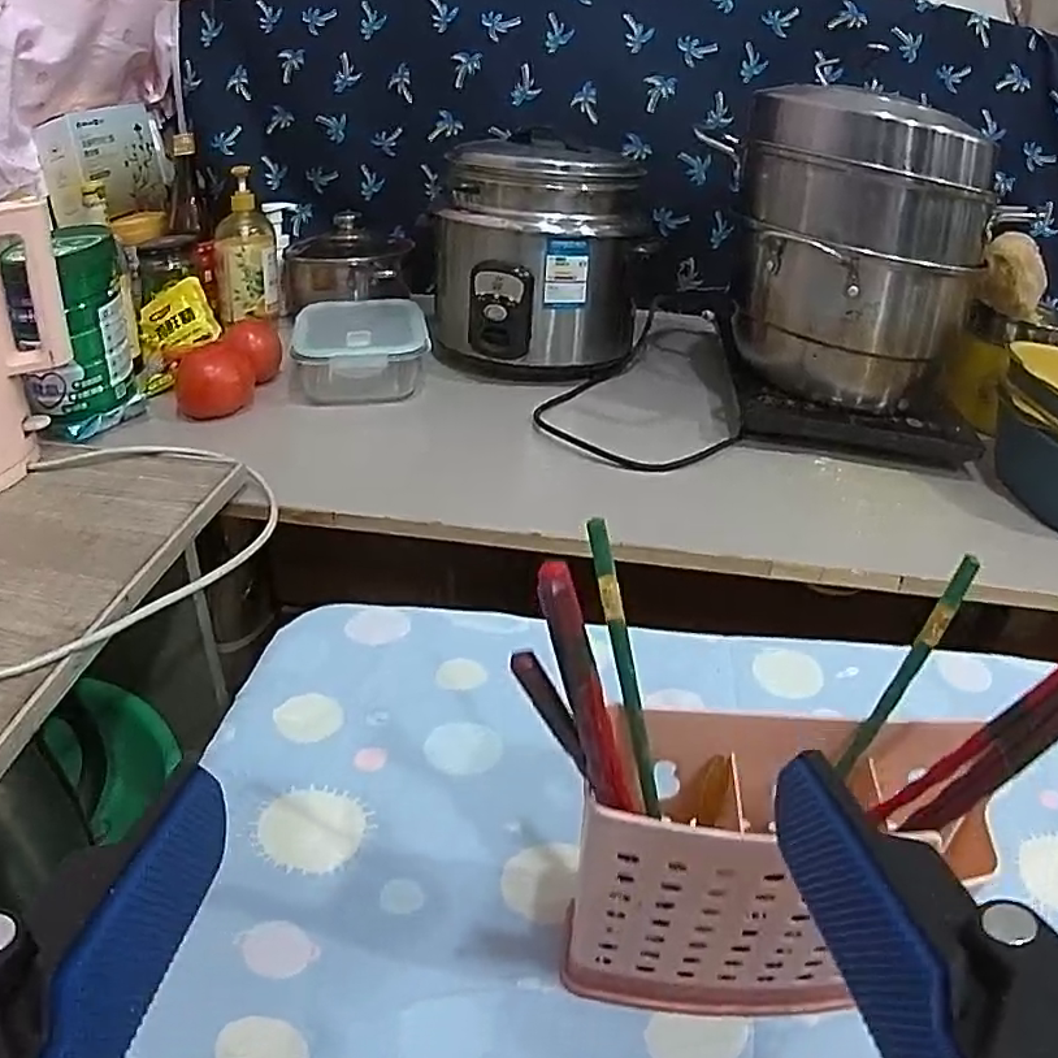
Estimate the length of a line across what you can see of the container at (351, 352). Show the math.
Real size ~ 14.3 cm
Edges: (292, 355), (428, 349)
Size in the image = sqrt((428 - 292)**2 + (355 - 349)**2) = 136 px
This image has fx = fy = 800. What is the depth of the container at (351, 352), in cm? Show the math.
Depth = focal length * real size / size in the image = 800 * 14.3 / 136 = 84.1 cm
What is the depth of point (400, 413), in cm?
82.1
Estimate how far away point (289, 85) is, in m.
1.025
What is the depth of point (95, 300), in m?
0.703
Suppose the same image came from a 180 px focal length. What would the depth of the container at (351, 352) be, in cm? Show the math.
Depth = focal length * real size / size in the image = 180 * 14.3 / 136 = 18.9 cm
